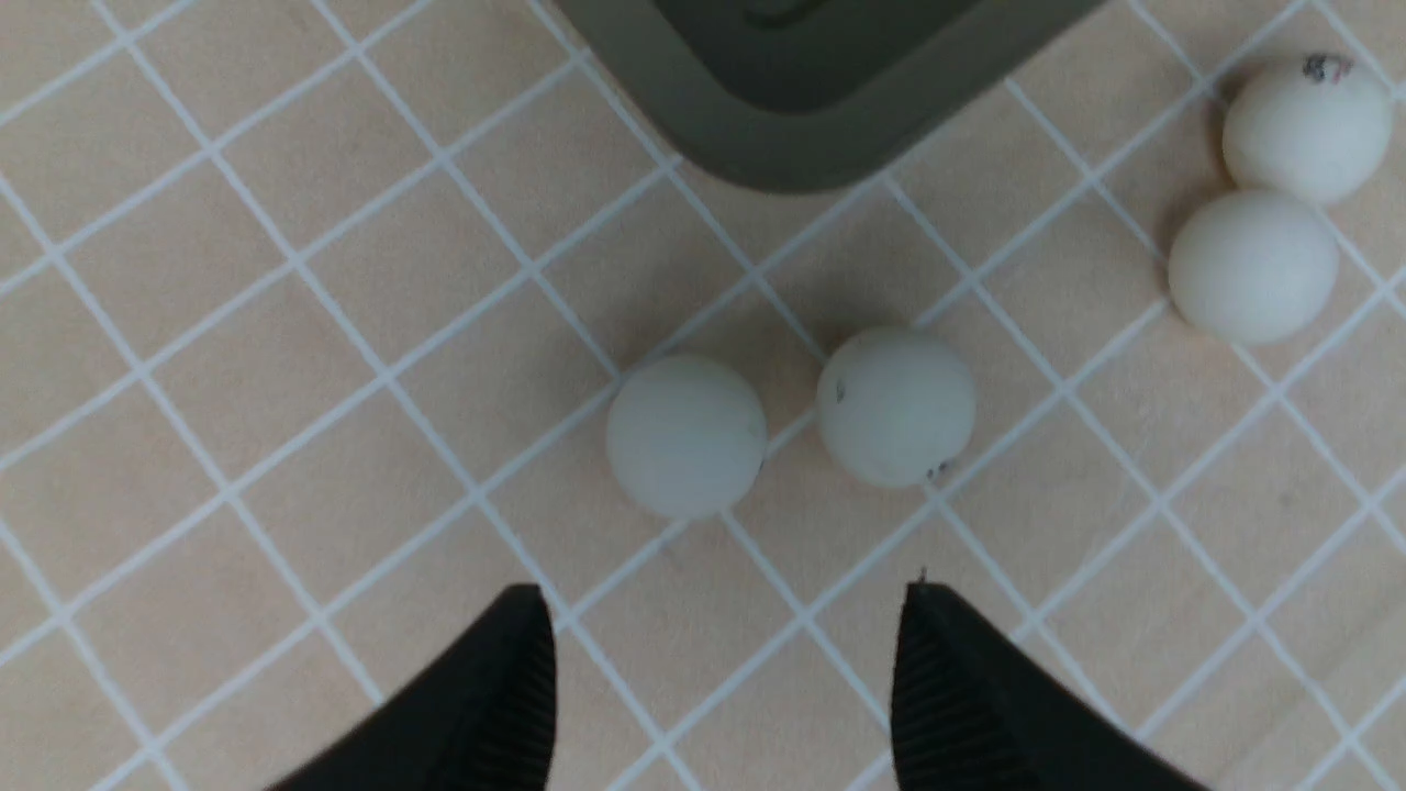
Prompt: 0.8 inches of clearance, enough for the white table tennis ball near <895, 397>? Reply YES or NO.
Response: NO.

